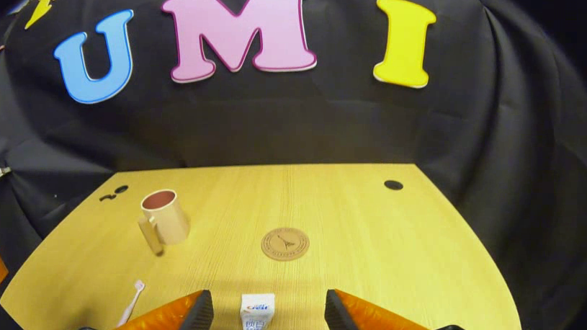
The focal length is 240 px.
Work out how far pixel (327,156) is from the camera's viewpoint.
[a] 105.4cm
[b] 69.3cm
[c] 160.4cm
[b] 69.3cm
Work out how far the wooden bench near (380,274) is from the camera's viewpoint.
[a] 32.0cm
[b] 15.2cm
[a] 32.0cm
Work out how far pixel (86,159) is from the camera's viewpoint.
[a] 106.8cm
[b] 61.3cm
[b] 61.3cm
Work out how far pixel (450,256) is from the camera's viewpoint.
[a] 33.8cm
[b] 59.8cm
[a] 33.8cm
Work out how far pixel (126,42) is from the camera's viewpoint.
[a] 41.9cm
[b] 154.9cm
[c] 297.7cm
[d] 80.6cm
[a] 41.9cm
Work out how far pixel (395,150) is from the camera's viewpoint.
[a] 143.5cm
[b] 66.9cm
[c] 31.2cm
[b] 66.9cm
